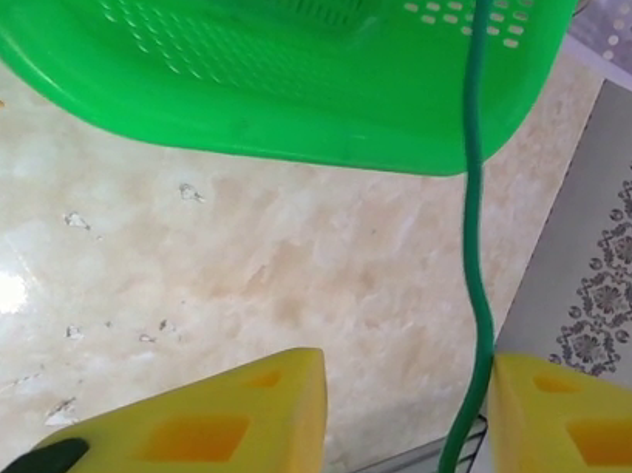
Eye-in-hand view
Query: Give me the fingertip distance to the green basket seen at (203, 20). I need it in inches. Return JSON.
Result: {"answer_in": 7.7}
